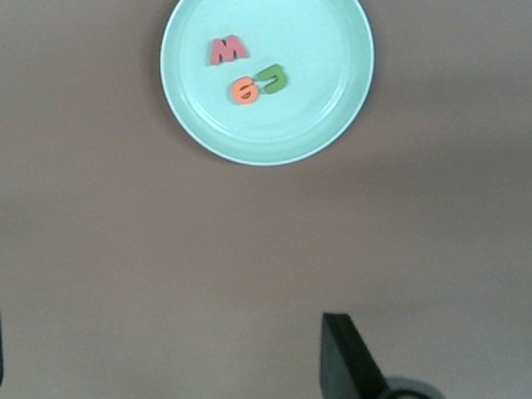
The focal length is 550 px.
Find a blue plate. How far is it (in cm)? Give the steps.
Location: (280, 7)
Endpoints: (161, 59), (373, 59)
Apparent size = 373 - 161 = 212 px
True size ≈ 19.7 cm
Depth = focal length * true size / apparent size = 550 * 19.7 / 212 = 51.1 cm
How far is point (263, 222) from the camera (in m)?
0.572
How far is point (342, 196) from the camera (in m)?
0.562
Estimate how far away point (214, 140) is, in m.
0.535
